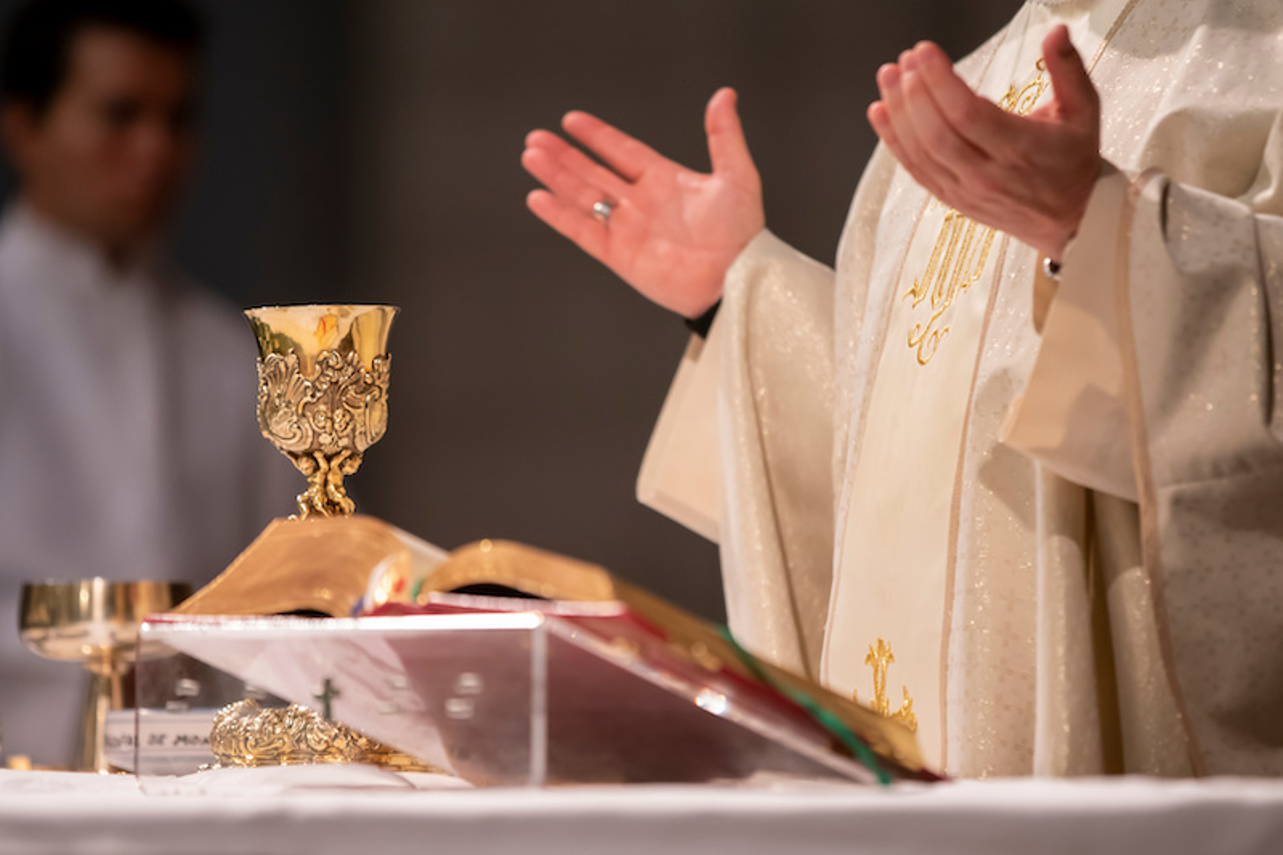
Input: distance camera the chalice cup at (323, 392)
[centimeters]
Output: ~164.2 cm
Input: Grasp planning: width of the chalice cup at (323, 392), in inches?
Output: ~3.5 in
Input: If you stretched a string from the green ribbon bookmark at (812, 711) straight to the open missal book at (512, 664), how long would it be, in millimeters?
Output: ~145 mm
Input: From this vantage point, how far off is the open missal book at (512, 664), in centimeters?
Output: ~113.2 cm
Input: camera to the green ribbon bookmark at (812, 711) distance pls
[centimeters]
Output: ~113.4 cm
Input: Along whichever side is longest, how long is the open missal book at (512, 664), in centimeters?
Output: ~38.6 cm
